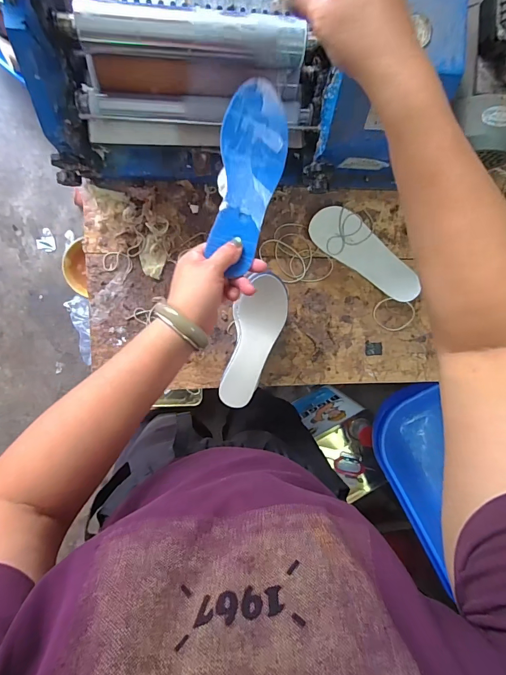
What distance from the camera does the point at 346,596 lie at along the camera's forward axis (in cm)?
20.3

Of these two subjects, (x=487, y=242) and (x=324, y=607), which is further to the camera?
(x=487, y=242)

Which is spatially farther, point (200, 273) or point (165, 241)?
point (165, 241)

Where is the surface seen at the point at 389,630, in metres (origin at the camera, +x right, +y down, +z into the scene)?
(0.070, 0.150, 0.190)

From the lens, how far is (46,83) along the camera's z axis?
40.1 cm

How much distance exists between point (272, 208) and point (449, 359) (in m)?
0.433

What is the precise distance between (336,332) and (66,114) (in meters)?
0.516

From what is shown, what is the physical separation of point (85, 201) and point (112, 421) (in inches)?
16.41

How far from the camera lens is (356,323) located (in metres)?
0.676

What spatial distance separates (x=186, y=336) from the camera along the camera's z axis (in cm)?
37.9

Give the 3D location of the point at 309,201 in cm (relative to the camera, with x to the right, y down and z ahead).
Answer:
(10.1, -24.2, 65.0)

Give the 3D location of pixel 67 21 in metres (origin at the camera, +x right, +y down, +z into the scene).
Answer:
(-0.205, -0.350, 0.405)

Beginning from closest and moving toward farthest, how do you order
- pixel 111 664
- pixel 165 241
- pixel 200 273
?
pixel 111 664, pixel 200 273, pixel 165 241

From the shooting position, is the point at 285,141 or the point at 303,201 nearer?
the point at 285,141

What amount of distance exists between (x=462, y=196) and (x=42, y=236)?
1.304 meters

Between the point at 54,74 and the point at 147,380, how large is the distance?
0.372 meters

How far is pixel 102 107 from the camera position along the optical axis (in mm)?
481

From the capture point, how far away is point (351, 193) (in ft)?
2.147

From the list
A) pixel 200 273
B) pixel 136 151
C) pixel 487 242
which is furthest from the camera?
pixel 136 151

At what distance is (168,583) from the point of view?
21.0 cm

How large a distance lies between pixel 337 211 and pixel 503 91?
0.865 feet

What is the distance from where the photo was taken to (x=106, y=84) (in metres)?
0.473

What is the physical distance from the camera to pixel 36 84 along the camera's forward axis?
39.4 cm
